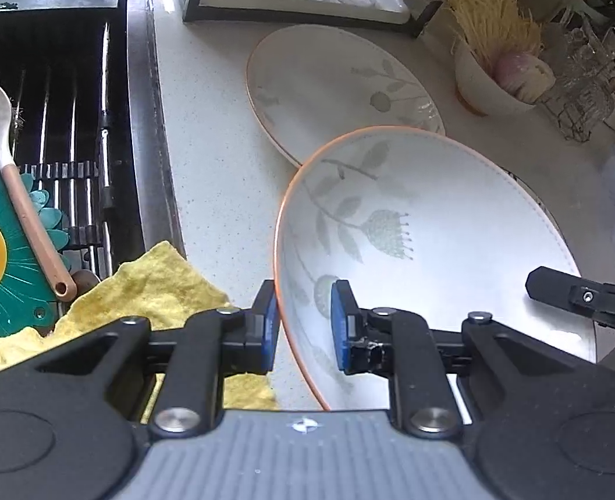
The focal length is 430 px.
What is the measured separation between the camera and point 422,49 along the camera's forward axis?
477 mm

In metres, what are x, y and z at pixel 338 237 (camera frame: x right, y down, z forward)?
(0.014, -0.006, 0.200)

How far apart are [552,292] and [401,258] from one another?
8.5 centimetres

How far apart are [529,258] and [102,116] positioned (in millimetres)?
309

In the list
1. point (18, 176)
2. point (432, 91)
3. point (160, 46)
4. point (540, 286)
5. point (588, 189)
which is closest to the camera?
point (540, 286)

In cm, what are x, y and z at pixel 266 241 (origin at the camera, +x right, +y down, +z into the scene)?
(-2.8, -0.6, 29.7)

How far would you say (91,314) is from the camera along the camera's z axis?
25.2cm

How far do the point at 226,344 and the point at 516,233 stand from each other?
18.6 cm

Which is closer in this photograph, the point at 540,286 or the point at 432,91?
the point at 540,286

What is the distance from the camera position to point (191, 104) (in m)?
0.32

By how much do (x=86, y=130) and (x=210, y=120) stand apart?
0.13 meters

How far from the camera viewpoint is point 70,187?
1.083ft

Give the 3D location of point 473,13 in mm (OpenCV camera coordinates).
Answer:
(171, -234, 372)

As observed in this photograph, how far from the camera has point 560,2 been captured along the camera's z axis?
0.53 m

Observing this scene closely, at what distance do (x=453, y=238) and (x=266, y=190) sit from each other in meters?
0.14

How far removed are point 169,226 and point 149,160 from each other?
0.170 ft

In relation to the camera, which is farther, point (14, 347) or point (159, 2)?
point (159, 2)

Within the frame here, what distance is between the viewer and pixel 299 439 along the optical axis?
6.1 centimetres

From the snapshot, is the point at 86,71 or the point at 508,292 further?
the point at 86,71

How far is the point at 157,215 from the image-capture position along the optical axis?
27.3 centimetres

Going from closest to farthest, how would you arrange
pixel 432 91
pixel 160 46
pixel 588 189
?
pixel 160 46
pixel 432 91
pixel 588 189

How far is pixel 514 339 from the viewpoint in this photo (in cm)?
9.3

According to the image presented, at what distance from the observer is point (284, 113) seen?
34.4 cm
